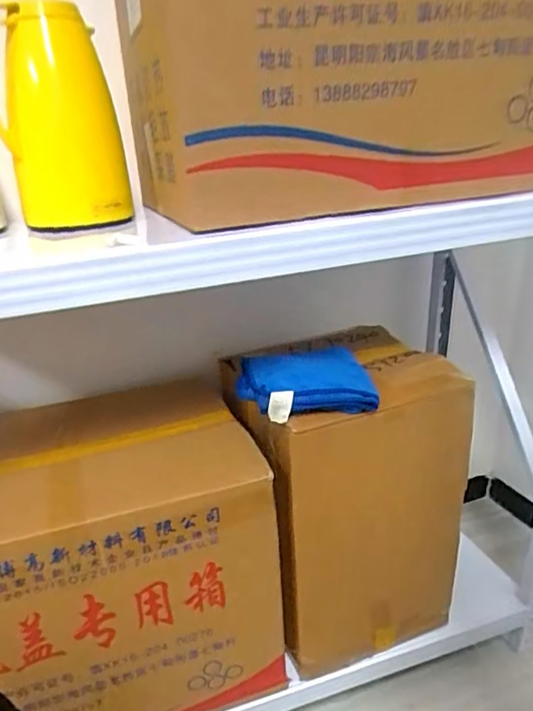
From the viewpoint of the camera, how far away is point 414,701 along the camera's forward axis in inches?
40.22

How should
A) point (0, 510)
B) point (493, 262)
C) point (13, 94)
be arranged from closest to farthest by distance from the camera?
point (0, 510)
point (13, 94)
point (493, 262)

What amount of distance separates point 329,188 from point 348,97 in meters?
0.094

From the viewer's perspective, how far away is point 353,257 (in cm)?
65.8

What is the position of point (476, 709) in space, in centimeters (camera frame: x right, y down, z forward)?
(40.0, 67.7, 100.6)

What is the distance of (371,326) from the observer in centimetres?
105.3

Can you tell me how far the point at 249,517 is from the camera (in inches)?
29.64

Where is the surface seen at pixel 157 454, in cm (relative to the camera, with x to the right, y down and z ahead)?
(-17.1, 15.6, 83.1)

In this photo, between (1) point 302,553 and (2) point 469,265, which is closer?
(1) point 302,553

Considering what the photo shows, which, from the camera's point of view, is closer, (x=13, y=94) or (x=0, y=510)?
(x=0, y=510)

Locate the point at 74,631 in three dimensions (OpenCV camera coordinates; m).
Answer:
(-0.267, 0.384, 0.712)

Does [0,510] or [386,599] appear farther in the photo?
[386,599]

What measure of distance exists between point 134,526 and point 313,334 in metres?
0.527

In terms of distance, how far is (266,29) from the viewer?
59.5cm

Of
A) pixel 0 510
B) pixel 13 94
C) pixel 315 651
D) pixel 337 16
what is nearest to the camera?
pixel 337 16

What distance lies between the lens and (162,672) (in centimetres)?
79.3

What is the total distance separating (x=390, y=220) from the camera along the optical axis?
0.671m

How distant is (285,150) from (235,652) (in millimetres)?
730

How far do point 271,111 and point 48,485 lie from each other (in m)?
0.570

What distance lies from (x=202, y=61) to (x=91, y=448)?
564mm

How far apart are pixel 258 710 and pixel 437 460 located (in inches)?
21.08

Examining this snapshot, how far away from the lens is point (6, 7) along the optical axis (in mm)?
702

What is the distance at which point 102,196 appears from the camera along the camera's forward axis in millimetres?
763
